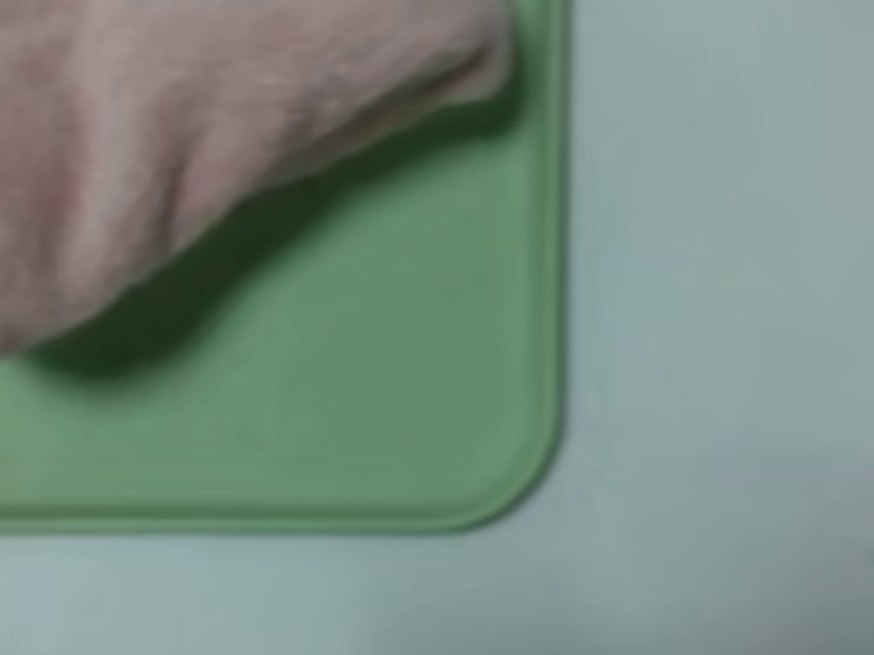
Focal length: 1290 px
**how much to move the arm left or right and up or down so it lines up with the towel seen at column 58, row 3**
7.7 cm to the left, then 1.2 cm up

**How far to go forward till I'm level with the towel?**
about 22.3 cm

